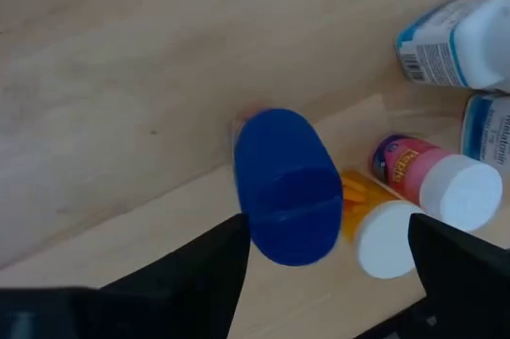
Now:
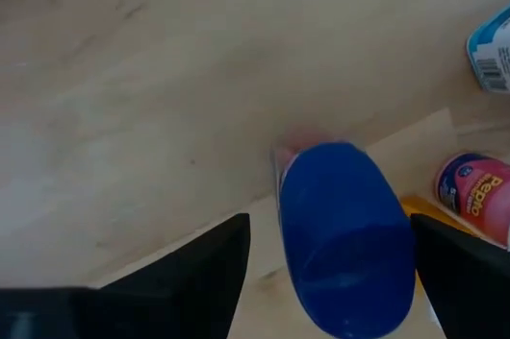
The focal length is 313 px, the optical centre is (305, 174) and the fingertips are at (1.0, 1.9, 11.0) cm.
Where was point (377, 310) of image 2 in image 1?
[309, 239]
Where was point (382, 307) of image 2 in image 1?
[313, 236]
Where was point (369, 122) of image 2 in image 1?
[313, 103]
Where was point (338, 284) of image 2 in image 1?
[278, 219]
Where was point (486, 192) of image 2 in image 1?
[406, 162]
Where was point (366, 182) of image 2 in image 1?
[303, 140]
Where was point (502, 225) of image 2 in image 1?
[415, 187]
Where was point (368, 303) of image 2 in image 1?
[302, 233]
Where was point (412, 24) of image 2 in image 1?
[351, 21]
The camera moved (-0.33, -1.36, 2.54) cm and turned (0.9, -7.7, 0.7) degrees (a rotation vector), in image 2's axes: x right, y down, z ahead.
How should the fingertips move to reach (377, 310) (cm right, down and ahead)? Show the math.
Match in image 1: (309, 239)
Lens distortion: small
Corrected for the turn = (309, 239) rotated by (-0.9, 7.7, -0.7) degrees = (352, 245)
Parallax in y = 245 - 310 = -65 px
Pixels from centre = 245 - 174 = 71 px
Depth = (focal length * move down - pixels from centre * move ahead) / parallax = (313 * (-1.36) - 71 * 2.54) / (-65) = (-425.68 - 180.34) / (-65) = -606.02 / (-65) = 9.3 cm
Right of the camera = (x - centre x) * depth / focal length = (377 - 305) * 9.3 / 313 = 2.1 cm
Down from the camera = (y - centre y) * depth / focal length = (310 - 174) * 9.3 / 313 = 4.0 cm
From the fingertips = (right, down, depth) - fingertips = (2.1, 4.0, 9.3) - (1.0, 1.9, 11.0) = (1.1, 2.1, -1.7) cm
Between the fingers? maybe
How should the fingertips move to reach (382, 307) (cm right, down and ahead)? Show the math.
Match in image 1: (313, 236)
Lens distortion: small
Corrected for the turn = (313, 236) rotated by (-0.9, 7.7, -0.7) degrees = (356, 242)
Parallax in y = 242 - 307 = -65 px
Pixels from centre = 242 - 174 = 68 px
Depth = (focal length * move down - pixels from centre * move ahead) / parallax = (313 * (-1.36) - 68 * 2.54) / (-65) = (-425.68 - 172.72) / (-65) = -598.4 / (-65) = 9.2 cm
Right of the camera = (x - centre x) * depth / focal length = (382 - 305) * 9.2 / 313 = 2.3 cm
Down from the camera = (y - centre y) * depth / focal length = (307 - 174) * 9.2 / 313 = 3.9 cm
From the fingertips = (right, down, depth) - fingertips = (2.3, 3.9, 9.2) - (1.0, 1.9, 11.0) = (1.3, 2.0, -1.8) cm
Between the fingers? maybe
